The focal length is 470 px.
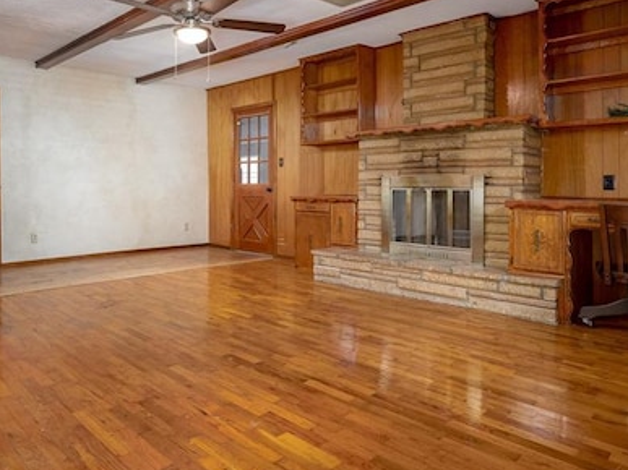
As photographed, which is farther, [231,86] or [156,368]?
[231,86]

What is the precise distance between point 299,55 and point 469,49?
7.52 ft

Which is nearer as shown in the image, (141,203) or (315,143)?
(315,143)

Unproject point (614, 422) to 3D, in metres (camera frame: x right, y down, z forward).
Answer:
(1.37, 0.85, 2.35)

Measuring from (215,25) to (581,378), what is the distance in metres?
3.63

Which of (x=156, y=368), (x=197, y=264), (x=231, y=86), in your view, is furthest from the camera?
(x=231, y=86)

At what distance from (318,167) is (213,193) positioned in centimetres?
248

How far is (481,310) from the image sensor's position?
4255 mm

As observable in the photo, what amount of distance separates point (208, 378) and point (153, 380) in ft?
1.01

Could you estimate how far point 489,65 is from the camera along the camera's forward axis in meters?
4.55

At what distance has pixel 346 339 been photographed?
3.42 meters

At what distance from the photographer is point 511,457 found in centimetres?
203

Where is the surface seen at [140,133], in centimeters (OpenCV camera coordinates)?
(-279, -163, 725)

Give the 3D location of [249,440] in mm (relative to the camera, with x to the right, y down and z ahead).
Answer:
(-286, 871, 2100)

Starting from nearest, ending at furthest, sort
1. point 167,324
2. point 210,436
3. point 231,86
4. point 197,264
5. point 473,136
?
point 210,436 < point 167,324 < point 473,136 < point 197,264 < point 231,86

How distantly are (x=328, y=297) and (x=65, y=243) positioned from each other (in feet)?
13.8

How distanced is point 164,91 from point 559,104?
5.78 metres

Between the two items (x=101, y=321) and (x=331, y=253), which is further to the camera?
(x=331, y=253)

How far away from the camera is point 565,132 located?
4.38 m

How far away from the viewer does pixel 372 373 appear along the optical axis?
283 centimetres

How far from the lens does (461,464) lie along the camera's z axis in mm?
1977

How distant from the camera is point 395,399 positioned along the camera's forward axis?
2508 millimetres

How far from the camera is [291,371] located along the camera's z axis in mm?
2823
